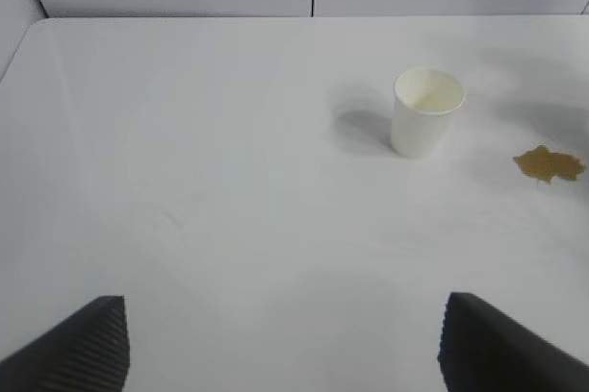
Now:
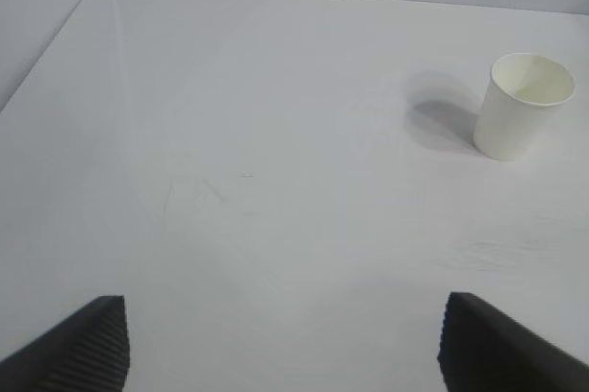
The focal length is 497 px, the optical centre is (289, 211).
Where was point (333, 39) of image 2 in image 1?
[260, 60]
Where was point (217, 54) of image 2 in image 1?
[154, 84]
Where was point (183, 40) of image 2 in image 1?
[120, 74]
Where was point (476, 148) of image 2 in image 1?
[394, 150]
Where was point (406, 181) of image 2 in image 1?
[335, 187]
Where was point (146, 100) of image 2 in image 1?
[93, 136]
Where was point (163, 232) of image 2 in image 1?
[124, 259]
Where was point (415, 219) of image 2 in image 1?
[345, 220]
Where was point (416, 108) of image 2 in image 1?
[339, 117]
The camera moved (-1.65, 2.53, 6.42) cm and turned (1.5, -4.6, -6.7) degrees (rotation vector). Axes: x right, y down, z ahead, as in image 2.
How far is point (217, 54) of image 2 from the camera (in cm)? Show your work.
Match in image 1: (154, 84)
Lens distortion: small
Corrected for the turn = (154, 84) rotated by (-1.5, 4.6, 6.7) degrees = (211, 88)
Disparity in y = 88 - 54 = 34 px
Pixels from centre = 88 - 211 = -123 px
Depth = (focal length * move down - pixels from centre * move ahead) / disparity = (497 * 2.53 - (-123) * 6.42) / 34 = (1257.41 - (-789.66)) / 34 = 2047.07 / 34 = 60.2 cm
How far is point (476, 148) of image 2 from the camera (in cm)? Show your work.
Match in image 1: (394, 150)
Lens distortion: small
Corrected for the turn = (394, 150) rotated by (-1.5, 4.6, 6.7) degrees = (442, 177)
Disparity in x = 442 - 476 = -34 px
Pixels from centre = 442 - 289 = 153 px
Depth = (focal length * move right - pixels from centre * move ahead) / disparity = (497 * (-1.65) - 153 * 6.42) / (-34) = (-820.05 - 982.26) / (-34) = -1802.31 / (-34) = 53.0 cm
